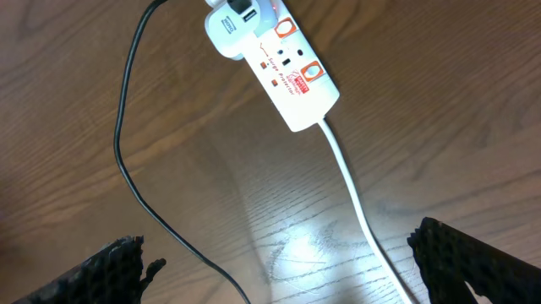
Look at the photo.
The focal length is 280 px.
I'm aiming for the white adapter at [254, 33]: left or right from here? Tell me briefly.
Looks like left.
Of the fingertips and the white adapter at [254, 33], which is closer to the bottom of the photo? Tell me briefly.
The fingertips are closer to the bottom edge than the white adapter at [254, 33].
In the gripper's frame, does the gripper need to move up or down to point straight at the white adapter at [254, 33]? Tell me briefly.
It's up.
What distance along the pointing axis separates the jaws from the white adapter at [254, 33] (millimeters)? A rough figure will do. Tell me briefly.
About 214 mm.
